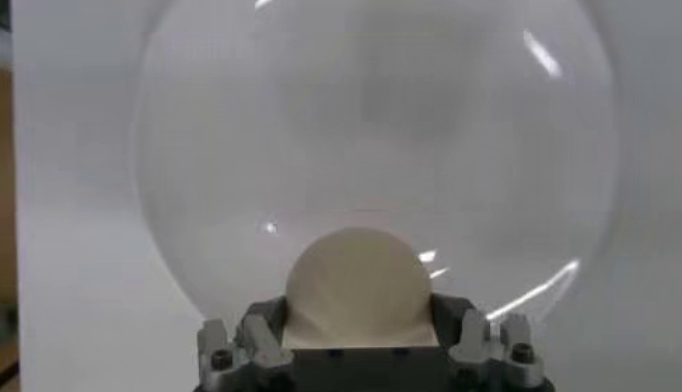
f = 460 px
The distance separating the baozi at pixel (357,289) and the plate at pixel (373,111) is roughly 14.0 cm.
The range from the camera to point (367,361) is 15.8 cm.
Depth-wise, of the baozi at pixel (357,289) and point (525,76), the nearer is the baozi at pixel (357,289).
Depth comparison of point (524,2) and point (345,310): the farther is point (524,2).
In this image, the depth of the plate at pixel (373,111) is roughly 32.0 cm.
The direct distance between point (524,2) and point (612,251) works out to 18.9 cm.
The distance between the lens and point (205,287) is 32.0 cm.
